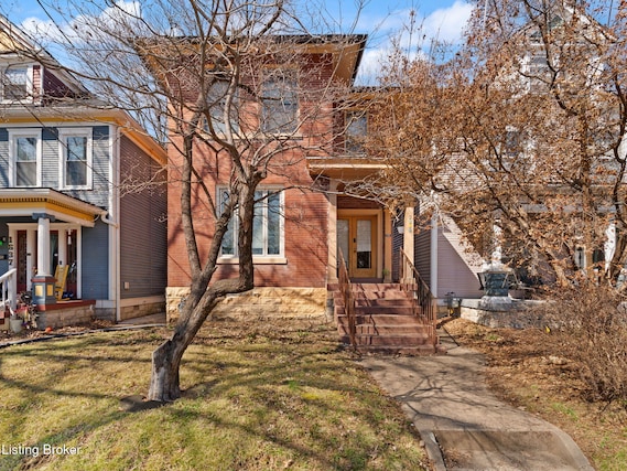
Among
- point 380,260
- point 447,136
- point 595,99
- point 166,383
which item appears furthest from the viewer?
point 380,260

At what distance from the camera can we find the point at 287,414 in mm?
4478

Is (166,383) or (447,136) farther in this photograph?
(447,136)

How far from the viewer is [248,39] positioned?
5.69 metres

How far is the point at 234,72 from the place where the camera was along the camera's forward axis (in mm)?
5064

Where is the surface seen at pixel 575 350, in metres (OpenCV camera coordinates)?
(3.44, 1.50, 5.21)

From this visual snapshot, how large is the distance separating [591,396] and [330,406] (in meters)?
3.55

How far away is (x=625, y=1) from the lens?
5385 millimetres

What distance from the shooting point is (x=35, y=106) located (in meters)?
5.71

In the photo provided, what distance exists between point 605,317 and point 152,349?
697 cm

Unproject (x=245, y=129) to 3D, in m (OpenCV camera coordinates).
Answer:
(-1.35, -2.10, 7.79)

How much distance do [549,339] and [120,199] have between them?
11.3 metres

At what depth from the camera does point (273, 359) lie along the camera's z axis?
663 cm

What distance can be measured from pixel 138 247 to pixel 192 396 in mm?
9351

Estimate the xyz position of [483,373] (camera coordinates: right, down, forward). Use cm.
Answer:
(285, 231, 664)

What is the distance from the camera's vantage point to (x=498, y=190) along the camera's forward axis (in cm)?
677

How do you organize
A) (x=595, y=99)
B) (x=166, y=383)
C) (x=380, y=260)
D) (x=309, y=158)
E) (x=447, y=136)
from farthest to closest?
1. (x=380, y=260)
2. (x=309, y=158)
3. (x=447, y=136)
4. (x=595, y=99)
5. (x=166, y=383)

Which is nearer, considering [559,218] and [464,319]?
[559,218]

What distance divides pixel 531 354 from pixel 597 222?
2.98 meters

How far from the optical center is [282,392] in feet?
16.5

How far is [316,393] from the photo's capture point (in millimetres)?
5110

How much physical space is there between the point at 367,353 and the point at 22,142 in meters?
11.4

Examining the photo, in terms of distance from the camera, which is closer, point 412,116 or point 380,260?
point 412,116
